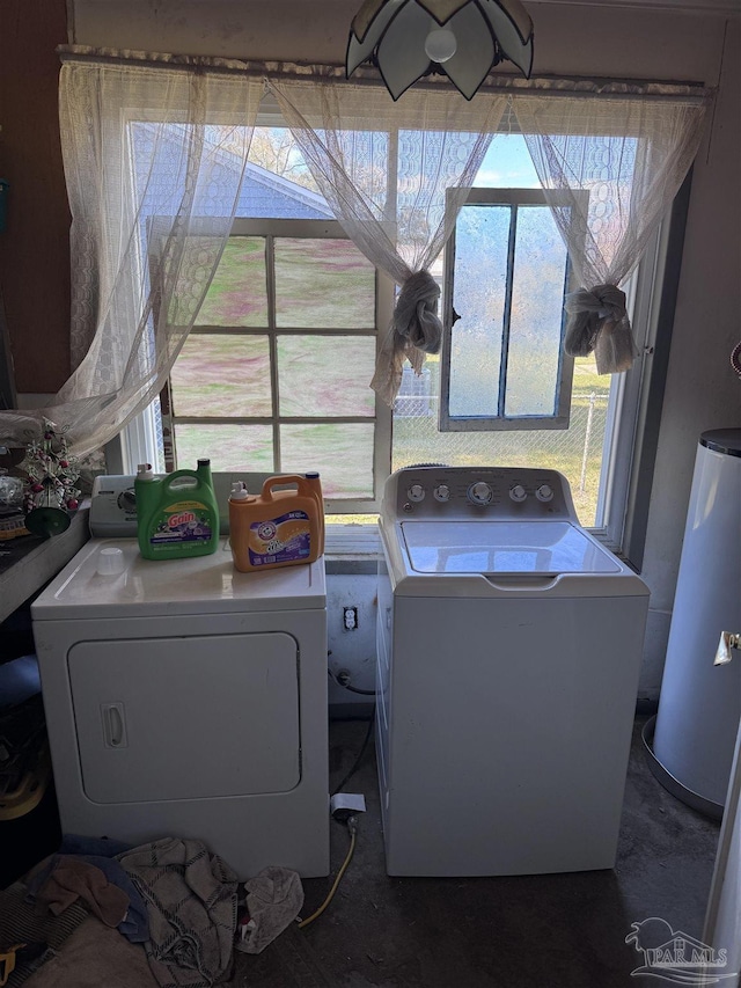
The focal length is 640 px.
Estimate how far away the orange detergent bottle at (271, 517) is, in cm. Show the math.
Endpoints: (276, 475), (276, 568)
True size ≈ 26.5 cm
Size in the image = 568 - 475 = 93 px
Distance = focal length * true size / size in the image = 640 * 26.5 / 93 = 182.4 cm
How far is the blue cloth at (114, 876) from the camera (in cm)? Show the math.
Endpoints: (27, 880), (149, 938)
True size ≈ 34.4 cm
Size in the image = sqrt((149 - 27)^2 + (938 - 880)^2) = 135 px
Distance = focal length * true size / size in the image = 640 * 34.4 / 135 = 163.1 cm
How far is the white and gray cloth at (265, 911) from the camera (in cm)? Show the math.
Endpoints: (262, 871), (262, 952)
True size ≈ 22.0 cm
Size in the image = 952 - 871 = 81 px
Distance = focal length * true size / size in the image = 640 * 22.0 / 81 = 173.8 cm
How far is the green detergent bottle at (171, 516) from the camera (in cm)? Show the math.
Endpoints: (199, 460), (199, 557)
True size ≈ 28.3 cm
Size in the image = 557 - 460 = 97 px
Distance = focal length * true size / size in the image = 640 * 28.3 / 97 = 186.7 cm
